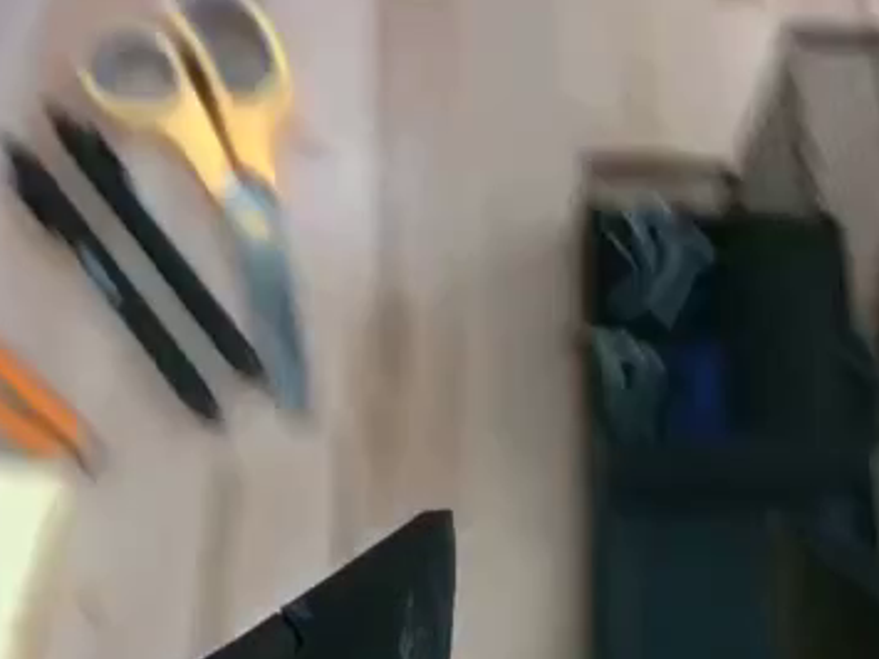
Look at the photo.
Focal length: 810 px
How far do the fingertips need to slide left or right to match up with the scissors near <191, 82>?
153 mm to the left.
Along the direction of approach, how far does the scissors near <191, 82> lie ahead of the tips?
Approx. 248 mm.
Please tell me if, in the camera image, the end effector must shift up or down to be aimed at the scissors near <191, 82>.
Up.
